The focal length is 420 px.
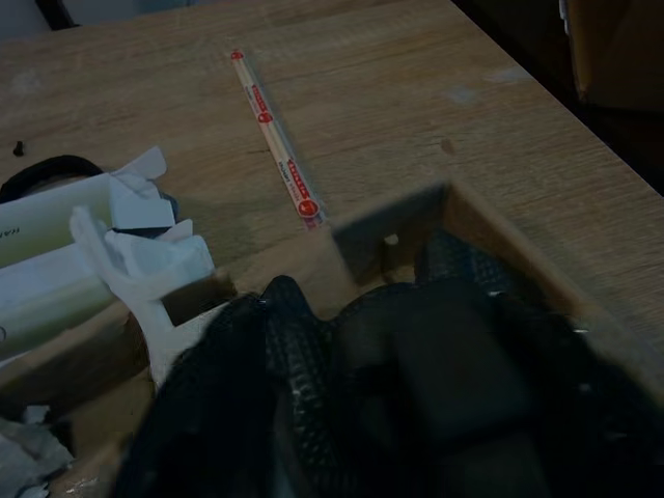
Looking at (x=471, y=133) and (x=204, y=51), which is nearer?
(x=471, y=133)

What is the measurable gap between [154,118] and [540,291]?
0.913 ft

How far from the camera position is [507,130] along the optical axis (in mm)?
279

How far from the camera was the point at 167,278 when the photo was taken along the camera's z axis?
0.512ft

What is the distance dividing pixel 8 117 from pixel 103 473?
311 millimetres

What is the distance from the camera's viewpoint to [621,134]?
0.30 metres

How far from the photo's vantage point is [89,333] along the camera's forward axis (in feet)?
0.49

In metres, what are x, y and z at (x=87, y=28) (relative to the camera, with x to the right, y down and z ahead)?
(-0.235, -0.206, 0.392)

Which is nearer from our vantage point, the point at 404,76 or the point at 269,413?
the point at 269,413

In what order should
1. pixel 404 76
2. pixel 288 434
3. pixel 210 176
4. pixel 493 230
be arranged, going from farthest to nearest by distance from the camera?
pixel 404 76 > pixel 210 176 > pixel 493 230 > pixel 288 434

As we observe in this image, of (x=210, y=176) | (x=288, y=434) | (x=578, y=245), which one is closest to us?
(x=288, y=434)

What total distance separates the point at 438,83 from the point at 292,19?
160 millimetres

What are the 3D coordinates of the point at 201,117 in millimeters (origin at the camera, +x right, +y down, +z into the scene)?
(-98, -94, 303)

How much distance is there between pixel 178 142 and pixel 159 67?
0.10 meters

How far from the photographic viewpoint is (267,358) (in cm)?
10.1

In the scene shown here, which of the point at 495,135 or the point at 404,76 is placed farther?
the point at 404,76

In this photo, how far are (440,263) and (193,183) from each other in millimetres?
185

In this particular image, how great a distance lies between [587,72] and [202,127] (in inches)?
10.78

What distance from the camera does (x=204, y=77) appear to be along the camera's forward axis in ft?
1.09

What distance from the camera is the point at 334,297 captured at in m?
0.16

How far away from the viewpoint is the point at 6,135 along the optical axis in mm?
303

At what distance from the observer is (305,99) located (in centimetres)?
30.9

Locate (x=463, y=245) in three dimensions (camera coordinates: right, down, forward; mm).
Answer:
(40, -1, 135)
